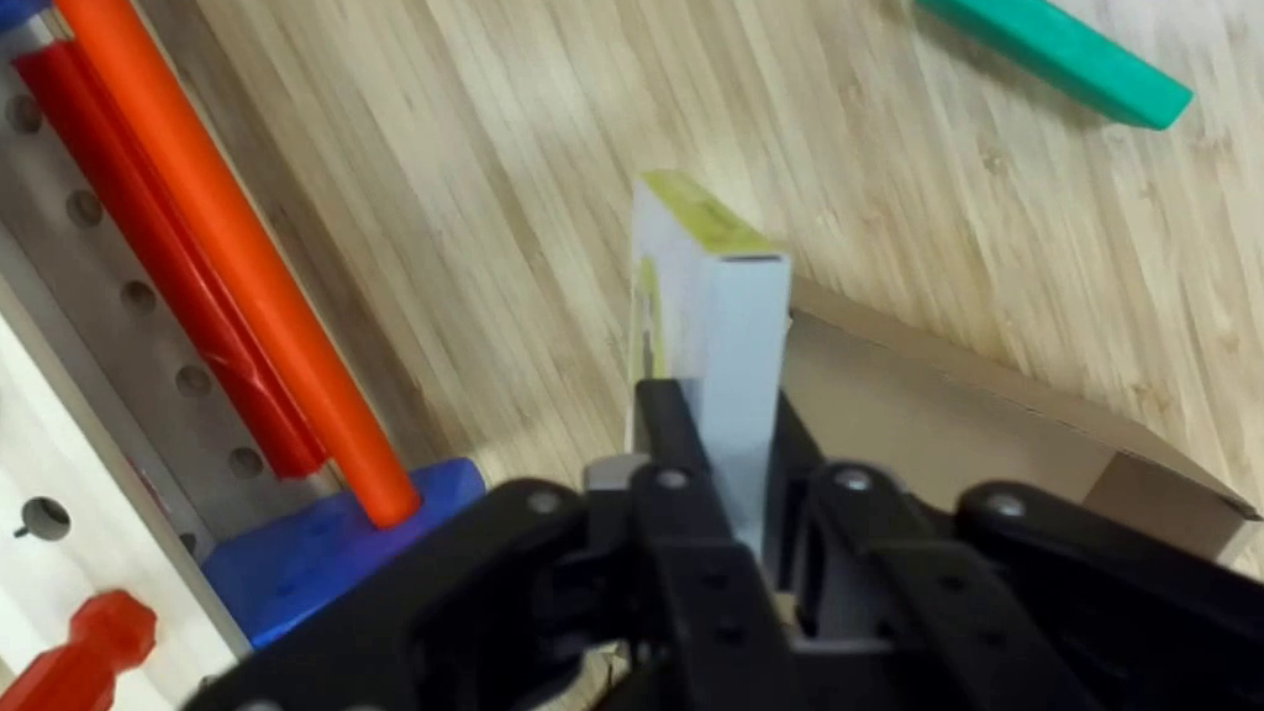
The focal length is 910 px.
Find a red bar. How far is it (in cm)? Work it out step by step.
Position in the image: (56, 73)
Opposite edges: (41, 49), (307, 474)
Size in the image = √((307 − 41)² + (474 − 49)²) = 501 px
Real size ≈ 19.1 cm
Depth = focal length × real size / size in the image = 910 × 19.1 / 501 = 34.7 cm
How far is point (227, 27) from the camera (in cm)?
33.6
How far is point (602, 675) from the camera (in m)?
0.421
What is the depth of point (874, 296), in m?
0.355
